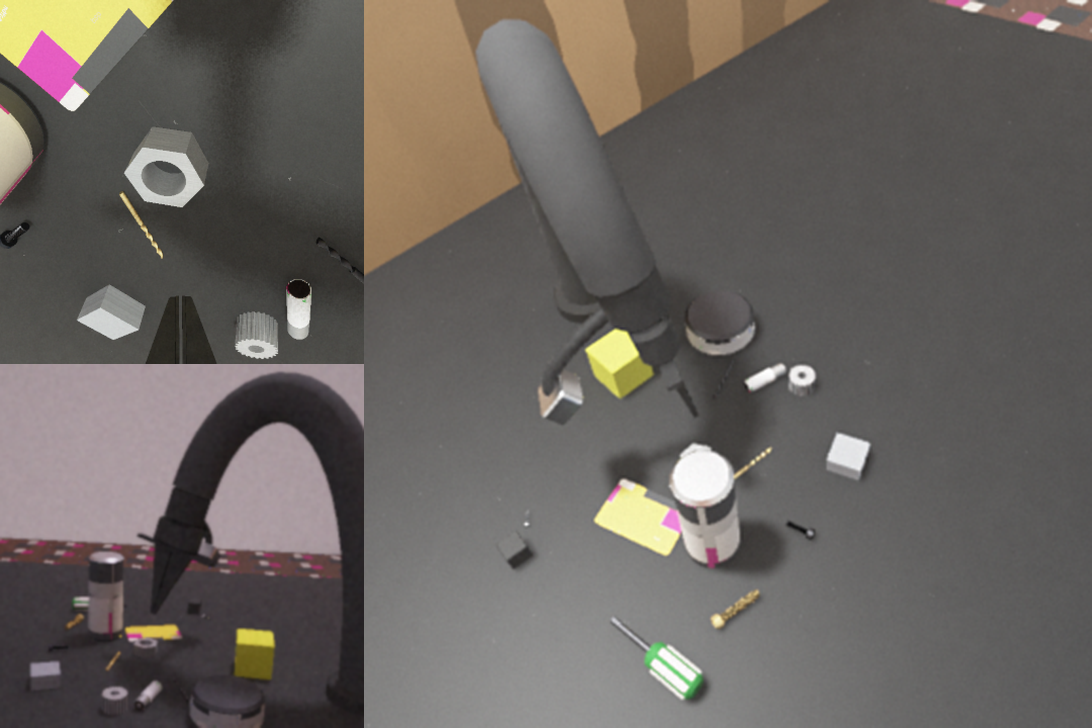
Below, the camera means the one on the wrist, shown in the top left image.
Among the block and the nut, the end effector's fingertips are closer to the nut.
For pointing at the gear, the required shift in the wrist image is down.
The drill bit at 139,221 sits 8.5 centimetres from the gripper's fingertips.
